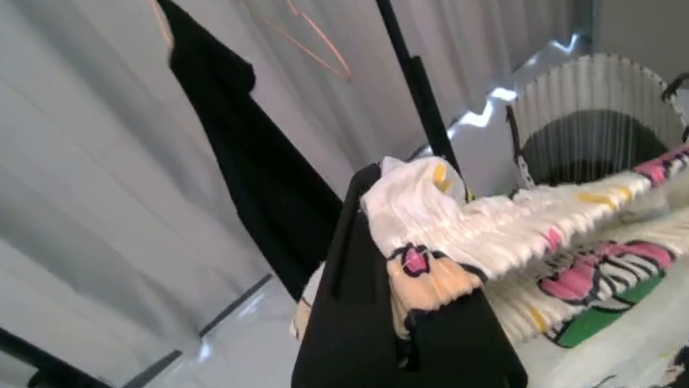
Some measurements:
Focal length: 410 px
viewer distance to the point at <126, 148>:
112 cm.
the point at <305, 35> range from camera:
120 cm.
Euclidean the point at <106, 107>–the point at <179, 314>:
73 cm.
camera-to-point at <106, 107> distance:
105 cm.
